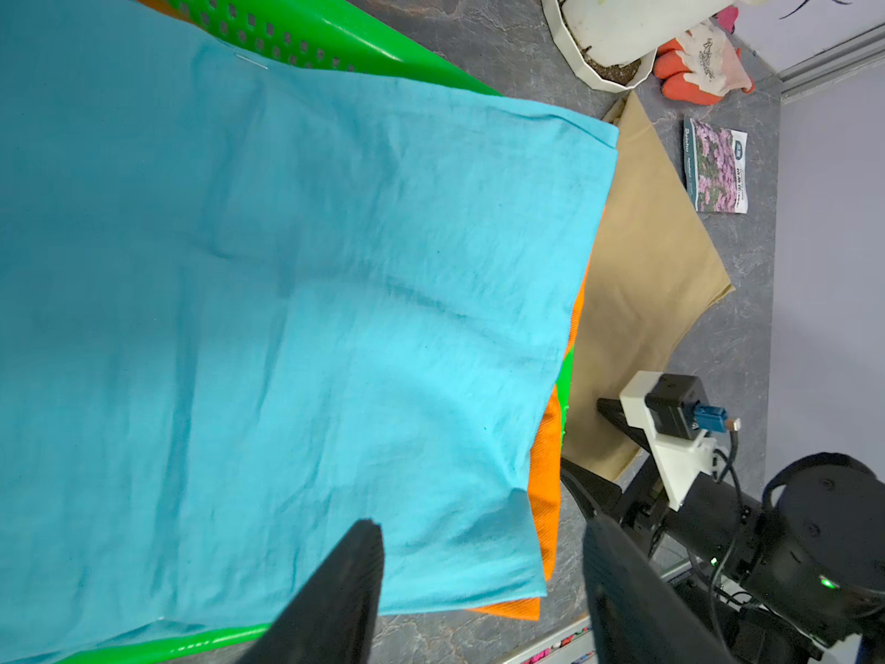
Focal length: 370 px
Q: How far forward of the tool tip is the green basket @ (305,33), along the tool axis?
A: 6.0 in
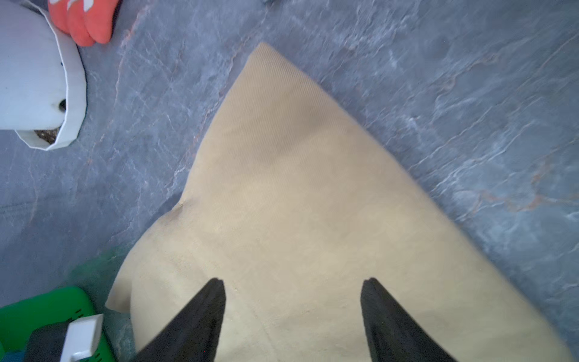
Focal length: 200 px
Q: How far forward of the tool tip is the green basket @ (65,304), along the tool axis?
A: 4.4 in
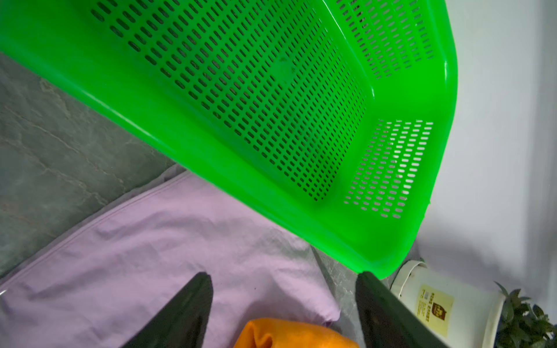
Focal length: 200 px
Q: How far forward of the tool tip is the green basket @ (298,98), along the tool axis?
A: 7.0 in
